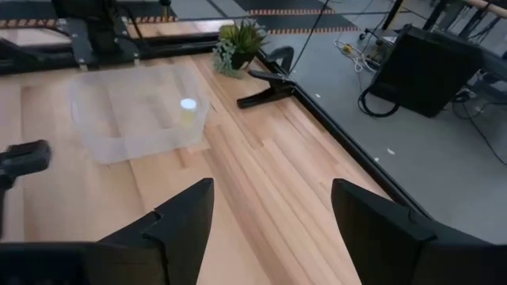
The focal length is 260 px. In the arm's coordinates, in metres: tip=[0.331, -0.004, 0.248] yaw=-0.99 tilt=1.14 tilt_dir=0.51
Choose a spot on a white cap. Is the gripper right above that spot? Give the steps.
White cap: at (188, 104)
Spot straight below the gripper: below the image
Gap right in the image ≈ -0.090 m
Gap up in the image ≈ 0.290 m
Image right, in the arm's axes = (cos(yaw), sin(yaw)) = (cos(-0.99), sin(-0.99)) = (0.549, -0.836)
Image up, in the arm's axes = (-sin(yaw), cos(yaw)) = (0.836, 0.549)
Move = gap right × image right + gap up × image up = -0.090 × (0.549, -0.836) + 0.290 × (0.836, 0.549) = (0.193, 0.234) m
Goal = tip + move = (0.331, -0.004) + (0.193, 0.234) = (0.524, 0.230) m
Distance to move = √(0.193² + 0.234²) = 0.303 m
Lined up (within 0.02 m)? 0.303 ≥ 0.02, so no
